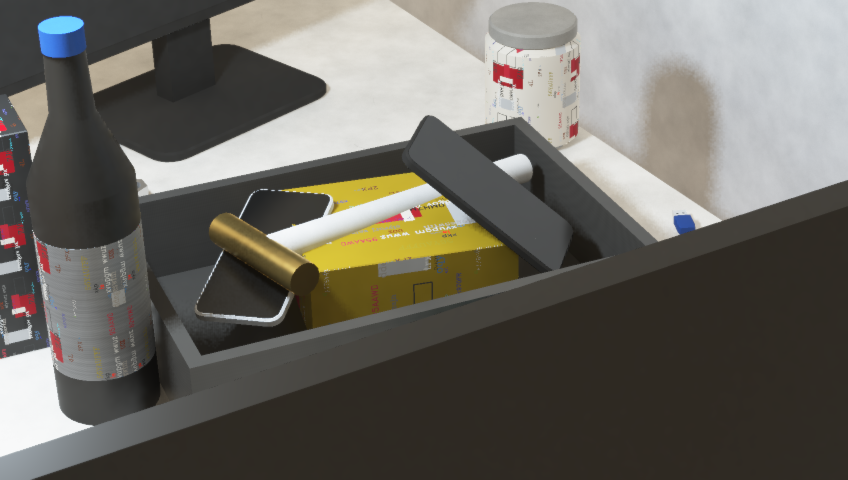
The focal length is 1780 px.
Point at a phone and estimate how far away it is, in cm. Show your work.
Location: (488, 195)
Opposite edges: (413, 135), (565, 256)
Apparent size = sqrt((565 - 413)^2 + (256 - 135)^2) = 194 px
Actual size ≈ 15.3 cm
Depth = focal length * actual size / apparent size = 1780 * 15.3 / 194 = 140.4 cm
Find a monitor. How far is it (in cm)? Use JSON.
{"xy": [181, 82], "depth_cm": 175.9}
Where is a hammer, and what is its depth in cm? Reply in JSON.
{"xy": [313, 234], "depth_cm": 137.6}
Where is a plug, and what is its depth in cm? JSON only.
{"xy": [683, 221], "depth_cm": 153.4}
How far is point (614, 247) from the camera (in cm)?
142.0
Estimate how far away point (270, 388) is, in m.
0.716
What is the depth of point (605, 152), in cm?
166.8
